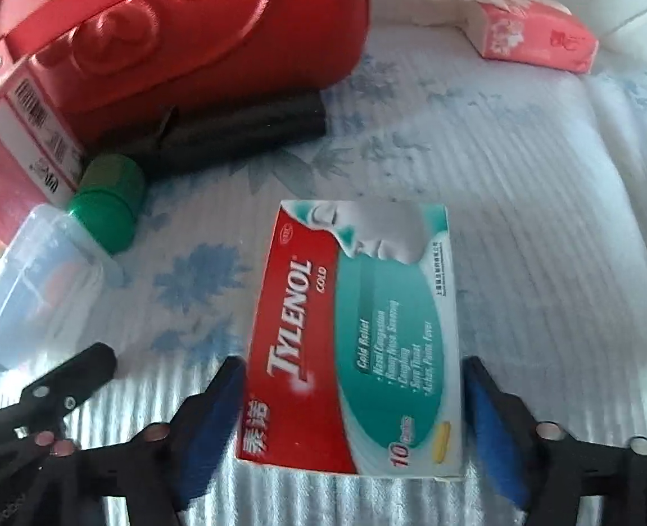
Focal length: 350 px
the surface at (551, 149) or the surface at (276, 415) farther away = surface at (551, 149)
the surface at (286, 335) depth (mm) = 114
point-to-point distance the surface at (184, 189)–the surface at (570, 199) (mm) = 215
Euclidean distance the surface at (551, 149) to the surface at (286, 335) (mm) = 185
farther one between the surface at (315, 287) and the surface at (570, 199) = surface at (570, 199)
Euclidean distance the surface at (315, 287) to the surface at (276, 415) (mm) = 46
